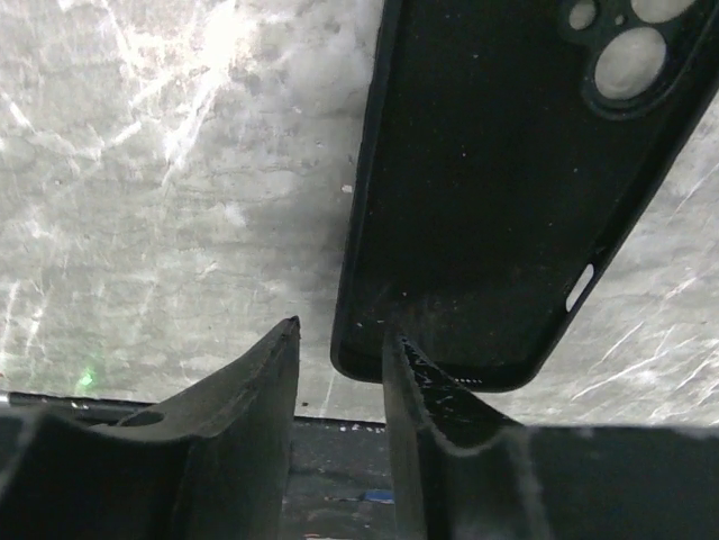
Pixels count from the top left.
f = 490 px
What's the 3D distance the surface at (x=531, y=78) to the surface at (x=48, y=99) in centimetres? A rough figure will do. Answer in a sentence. The distance is about 12 centimetres.
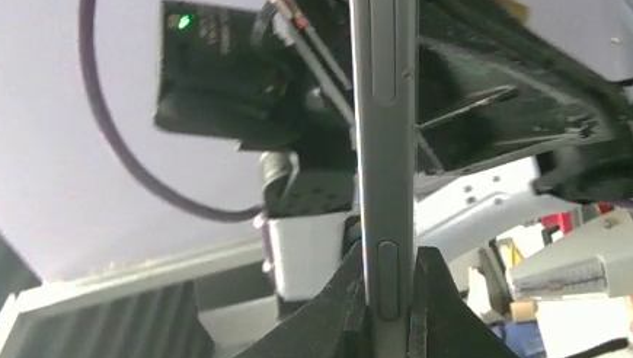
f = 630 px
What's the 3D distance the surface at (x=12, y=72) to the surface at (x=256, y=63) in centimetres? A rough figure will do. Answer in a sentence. The distance is about 58 centimetres.
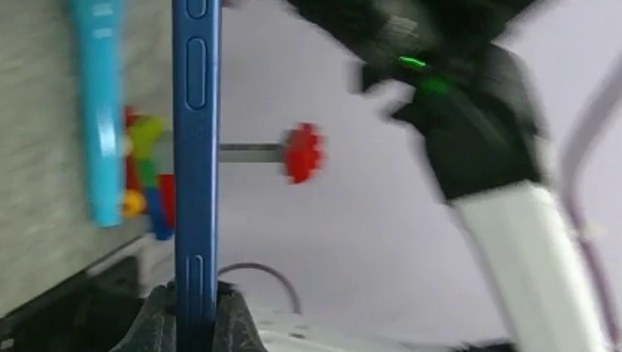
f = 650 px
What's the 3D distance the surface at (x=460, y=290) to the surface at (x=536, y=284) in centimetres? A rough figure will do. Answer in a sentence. The distance is about 40 centimetres.
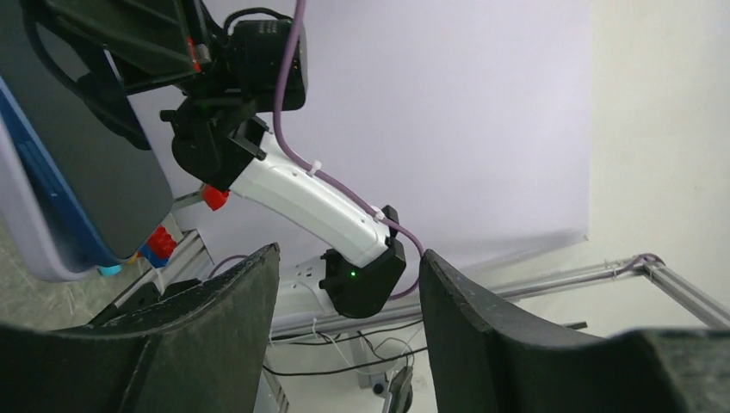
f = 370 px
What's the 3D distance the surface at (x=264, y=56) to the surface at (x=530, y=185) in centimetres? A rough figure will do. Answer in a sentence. The distance is about 70 centimetres.
